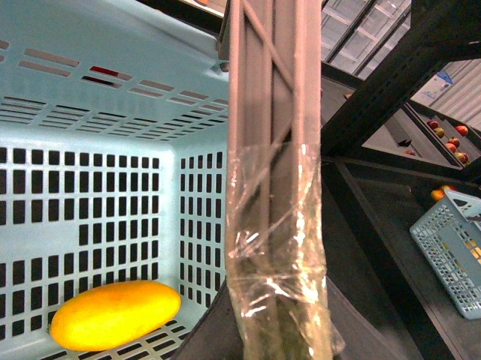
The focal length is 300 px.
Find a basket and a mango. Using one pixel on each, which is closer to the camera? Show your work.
Basket: pixel (114, 89), depth ≈ 18.7 cm
Mango: pixel (109, 315), depth ≈ 26.6 cm
Depths: 18.7 < 26.6
Closer to the camera: basket
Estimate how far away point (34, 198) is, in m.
0.274
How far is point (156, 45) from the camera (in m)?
0.139
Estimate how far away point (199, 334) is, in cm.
6.4
